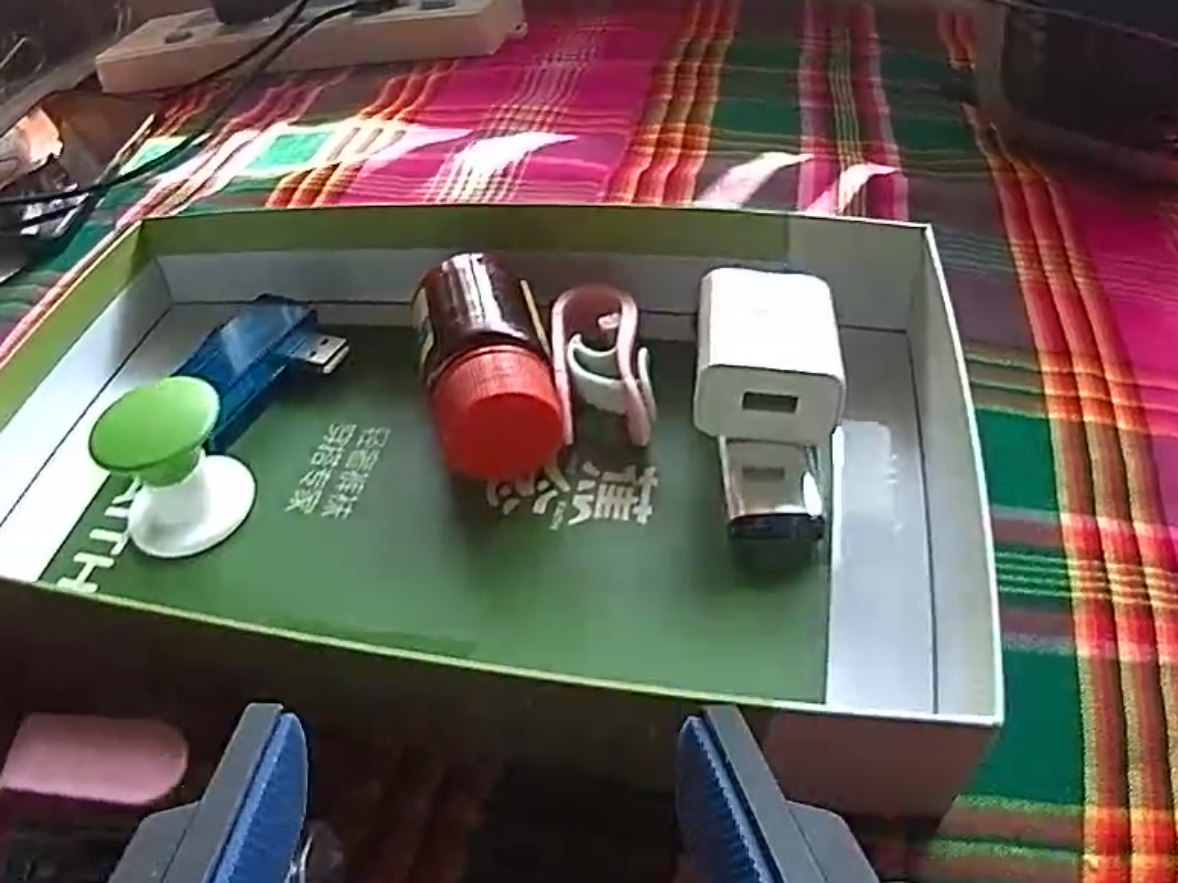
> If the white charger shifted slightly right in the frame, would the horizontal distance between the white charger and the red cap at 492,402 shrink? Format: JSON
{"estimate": "no"}
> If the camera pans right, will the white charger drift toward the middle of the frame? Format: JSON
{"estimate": "yes"}
